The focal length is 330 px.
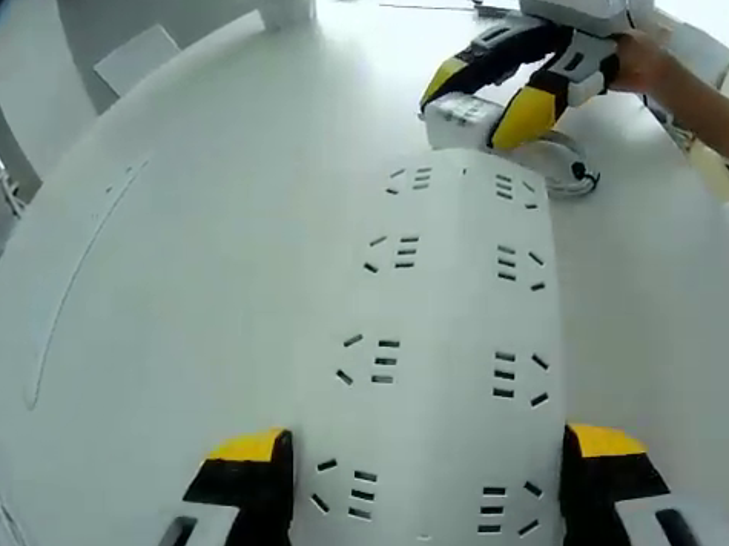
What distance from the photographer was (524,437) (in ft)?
0.265

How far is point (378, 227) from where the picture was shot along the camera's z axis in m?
0.137

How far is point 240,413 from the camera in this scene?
132mm

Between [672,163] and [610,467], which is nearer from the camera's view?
[610,467]

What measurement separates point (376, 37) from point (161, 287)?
44.5 centimetres

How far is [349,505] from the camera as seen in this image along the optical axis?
77 mm

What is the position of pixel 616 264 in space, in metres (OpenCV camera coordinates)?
(0.137, -0.006, 0.139)

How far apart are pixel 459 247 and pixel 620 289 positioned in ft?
0.324

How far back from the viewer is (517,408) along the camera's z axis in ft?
0.290

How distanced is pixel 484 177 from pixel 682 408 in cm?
15.7

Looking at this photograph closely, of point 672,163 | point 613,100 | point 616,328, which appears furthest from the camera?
point 613,100

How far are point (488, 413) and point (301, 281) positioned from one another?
0.367 ft

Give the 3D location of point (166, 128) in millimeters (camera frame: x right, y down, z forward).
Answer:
(-269, -188, 339)

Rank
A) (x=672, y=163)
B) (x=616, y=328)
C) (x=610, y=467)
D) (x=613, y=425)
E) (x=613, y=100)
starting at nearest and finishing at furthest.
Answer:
(x=610, y=467) < (x=613, y=425) < (x=616, y=328) < (x=672, y=163) < (x=613, y=100)

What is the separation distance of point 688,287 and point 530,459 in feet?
0.518

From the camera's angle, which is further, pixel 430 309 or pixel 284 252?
pixel 284 252

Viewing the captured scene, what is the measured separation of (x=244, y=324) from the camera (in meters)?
0.158

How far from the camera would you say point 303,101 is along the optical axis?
287 mm

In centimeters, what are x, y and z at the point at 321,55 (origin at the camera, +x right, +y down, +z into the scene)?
(-7.1, -29.6, 37.3)

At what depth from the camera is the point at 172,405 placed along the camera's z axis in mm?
139

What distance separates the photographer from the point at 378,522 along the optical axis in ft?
0.233

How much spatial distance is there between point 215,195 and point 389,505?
0.745ft

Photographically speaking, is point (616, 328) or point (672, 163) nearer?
point (616, 328)
